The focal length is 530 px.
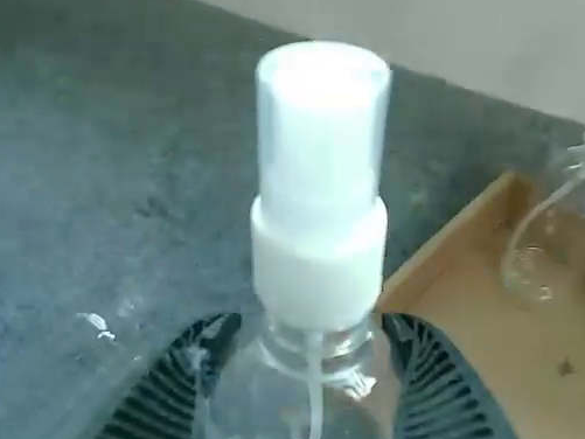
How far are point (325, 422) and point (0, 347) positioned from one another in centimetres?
24.1

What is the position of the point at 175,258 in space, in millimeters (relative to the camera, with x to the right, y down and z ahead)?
(-67, 23, 310)

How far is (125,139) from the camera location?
1.216 ft

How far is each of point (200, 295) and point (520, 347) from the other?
171 millimetres

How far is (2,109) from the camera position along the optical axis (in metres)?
0.397

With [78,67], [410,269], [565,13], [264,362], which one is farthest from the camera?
[78,67]

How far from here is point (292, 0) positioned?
0.418m

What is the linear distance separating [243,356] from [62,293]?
22.6cm

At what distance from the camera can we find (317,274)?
3.33 inches

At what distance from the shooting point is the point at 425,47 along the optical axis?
1.252ft

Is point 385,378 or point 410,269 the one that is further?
point 410,269

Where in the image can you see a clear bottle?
(313, 291)

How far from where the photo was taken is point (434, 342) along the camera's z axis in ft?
0.344

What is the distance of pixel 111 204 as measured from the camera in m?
0.337

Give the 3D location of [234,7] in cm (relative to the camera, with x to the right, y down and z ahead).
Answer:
(-5.0, -18.2, 45.8)

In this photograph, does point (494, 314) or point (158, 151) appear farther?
point (158, 151)

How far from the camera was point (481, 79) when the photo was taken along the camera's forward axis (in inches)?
14.74

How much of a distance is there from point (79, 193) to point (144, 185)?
0.130 ft
